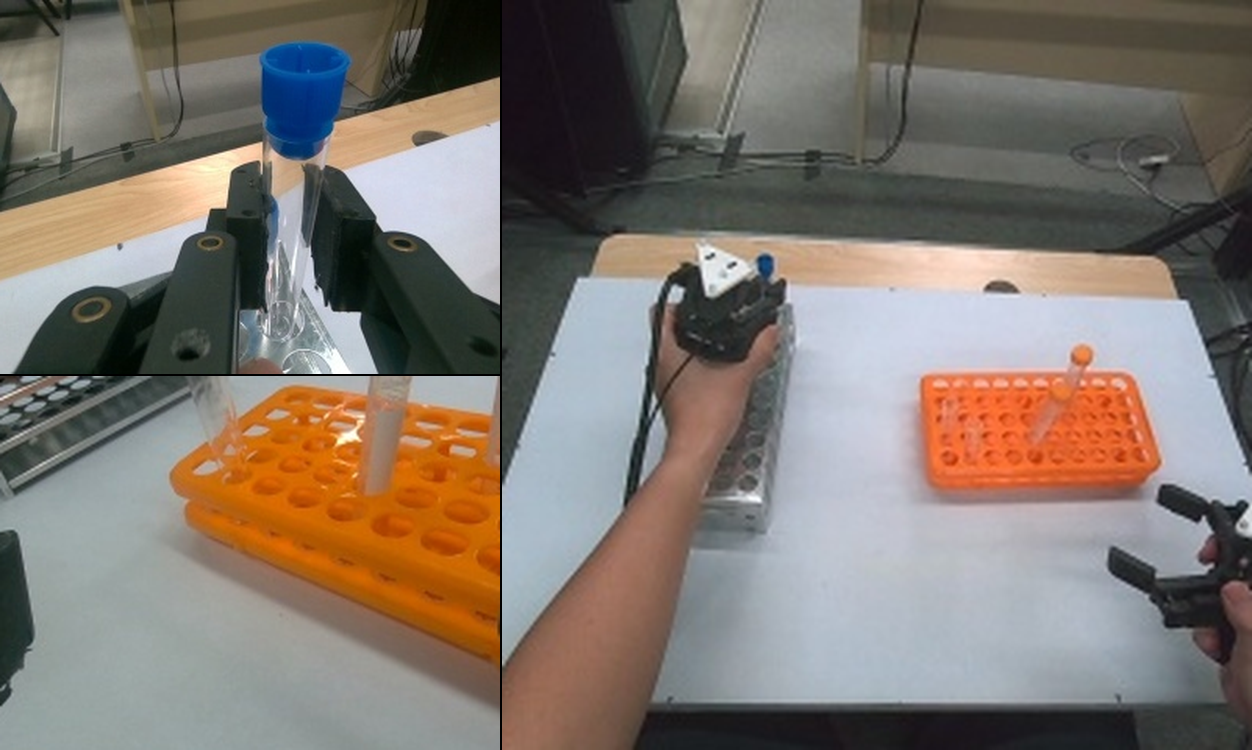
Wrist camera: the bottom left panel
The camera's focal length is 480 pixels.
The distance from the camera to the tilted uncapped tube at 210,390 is 22.1 cm.
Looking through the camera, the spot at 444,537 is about 20.1 cm away.
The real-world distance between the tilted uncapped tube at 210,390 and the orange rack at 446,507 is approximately 11.9 cm.
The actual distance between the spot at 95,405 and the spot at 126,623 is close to 22.9 cm.
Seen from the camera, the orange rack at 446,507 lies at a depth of 21.1 cm.
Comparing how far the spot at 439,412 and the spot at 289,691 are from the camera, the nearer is the spot at 289,691.
